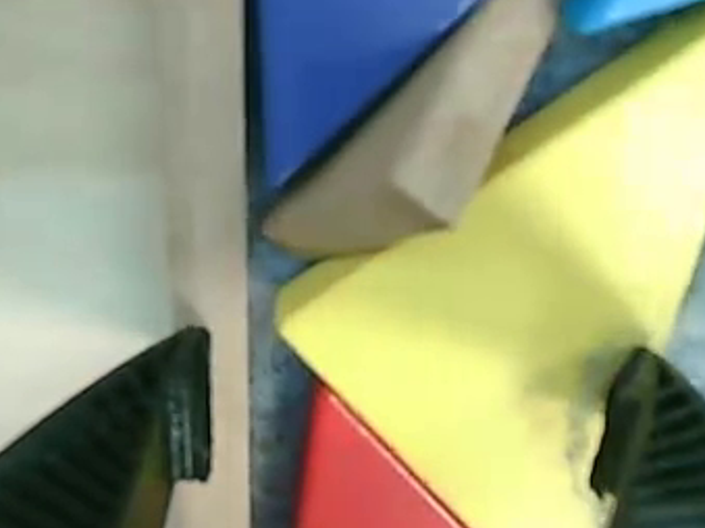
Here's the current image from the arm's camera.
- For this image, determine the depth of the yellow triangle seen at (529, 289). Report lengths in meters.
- about 0.12 m
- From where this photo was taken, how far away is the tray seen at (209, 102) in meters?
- about 0.10 m
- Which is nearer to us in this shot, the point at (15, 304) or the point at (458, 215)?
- the point at (458, 215)
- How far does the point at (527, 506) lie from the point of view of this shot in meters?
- about 0.13 m
